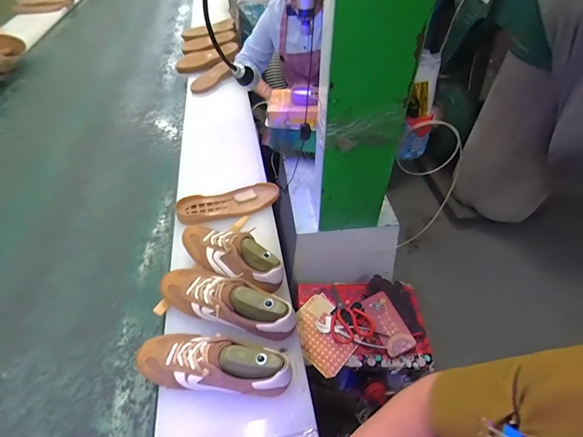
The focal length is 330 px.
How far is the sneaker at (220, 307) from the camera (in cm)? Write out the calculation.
Edge pixels: (160, 281), (296, 322)
Physical size parallel to the image plane ≈ 26.2 cm
Size in the image = √((296 − 160)² + (322 − 281)²) = 142 px
Depth = focal length × physical size / size in the image = 330 × 26.2 / 142 = 60.9 cm
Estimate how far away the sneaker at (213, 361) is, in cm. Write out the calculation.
Edge pixels: (135, 357), (292, 371)
Physical size parallel to the image plane ≈ 25.2 cm
Size in the image = √((292 − 135)² + (371 − 357)²) = 158 px
Depth = focal length × physical size / size in the image = 330 × 25.2 / 158 = 52.6 cm
